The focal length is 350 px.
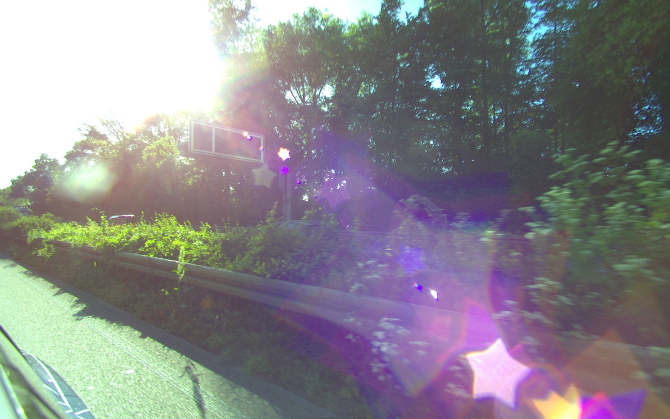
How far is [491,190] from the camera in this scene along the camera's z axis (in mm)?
17624

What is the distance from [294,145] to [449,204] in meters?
14.8

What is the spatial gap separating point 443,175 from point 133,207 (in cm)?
4720

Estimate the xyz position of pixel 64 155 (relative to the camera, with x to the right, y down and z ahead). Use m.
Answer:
(-55.78, -10.88, 73.28)

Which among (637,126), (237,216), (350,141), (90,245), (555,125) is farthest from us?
(237,216)

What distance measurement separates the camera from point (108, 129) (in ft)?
198

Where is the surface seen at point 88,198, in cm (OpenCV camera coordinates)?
(-4046, -165, 5848)

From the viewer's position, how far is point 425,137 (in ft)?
86.7

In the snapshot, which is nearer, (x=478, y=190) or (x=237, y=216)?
(x=478, y=190)

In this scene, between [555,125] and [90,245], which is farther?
[555,125]

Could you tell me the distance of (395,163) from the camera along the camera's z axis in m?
22.6

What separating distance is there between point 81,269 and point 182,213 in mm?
32649

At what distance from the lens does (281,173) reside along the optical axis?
28.1m

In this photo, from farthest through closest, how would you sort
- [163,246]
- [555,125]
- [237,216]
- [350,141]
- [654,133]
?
[237,216], [555,125], [350,141], [654,133], [163,246]

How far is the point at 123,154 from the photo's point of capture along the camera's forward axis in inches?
2427

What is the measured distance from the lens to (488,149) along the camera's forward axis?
60.5 ft

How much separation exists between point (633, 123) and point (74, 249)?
2055 centimetres

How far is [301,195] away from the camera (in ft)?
88.6

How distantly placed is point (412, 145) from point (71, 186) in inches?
2720

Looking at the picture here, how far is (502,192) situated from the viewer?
1755cm

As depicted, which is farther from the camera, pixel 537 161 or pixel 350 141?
pixel 350 141

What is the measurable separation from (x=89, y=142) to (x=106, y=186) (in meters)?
7.67

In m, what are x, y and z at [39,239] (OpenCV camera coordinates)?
(-10.14, 1.07, 12.17)
